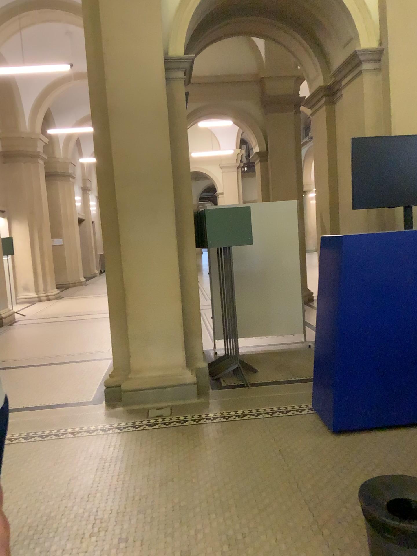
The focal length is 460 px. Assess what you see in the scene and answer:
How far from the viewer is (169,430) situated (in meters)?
3.67

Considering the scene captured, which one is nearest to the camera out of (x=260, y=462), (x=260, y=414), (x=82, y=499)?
(x=82, y=499)

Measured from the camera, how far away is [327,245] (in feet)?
10.9

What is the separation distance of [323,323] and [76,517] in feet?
6.89

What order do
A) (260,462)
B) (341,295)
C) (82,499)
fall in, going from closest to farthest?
(82,499) < (260,462) < (341,295)

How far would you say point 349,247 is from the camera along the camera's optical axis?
10.9 feet

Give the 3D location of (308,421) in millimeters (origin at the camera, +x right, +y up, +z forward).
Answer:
(786, -1151, 3666)

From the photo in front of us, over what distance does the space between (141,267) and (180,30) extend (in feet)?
7.26

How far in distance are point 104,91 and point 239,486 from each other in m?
3.42

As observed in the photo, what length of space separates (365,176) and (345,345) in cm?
129

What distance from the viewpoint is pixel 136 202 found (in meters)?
4.25

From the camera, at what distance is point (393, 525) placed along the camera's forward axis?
1766mm

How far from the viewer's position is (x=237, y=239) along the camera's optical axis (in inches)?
189

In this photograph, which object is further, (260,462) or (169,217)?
(169,217)

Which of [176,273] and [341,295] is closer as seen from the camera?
[341,295]

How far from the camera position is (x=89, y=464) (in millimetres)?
3166

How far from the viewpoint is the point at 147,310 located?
4352 mm

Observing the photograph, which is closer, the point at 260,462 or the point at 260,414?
the point at 260,462

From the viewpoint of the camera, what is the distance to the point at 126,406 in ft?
13.6

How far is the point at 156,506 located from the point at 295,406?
172 centimetres

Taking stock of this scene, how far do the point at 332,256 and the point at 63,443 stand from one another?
247 cm

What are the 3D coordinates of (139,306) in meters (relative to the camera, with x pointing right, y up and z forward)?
(-0.66, -0.28, 4.36)

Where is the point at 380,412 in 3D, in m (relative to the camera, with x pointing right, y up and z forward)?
(1.27, -1.01, 3.43)
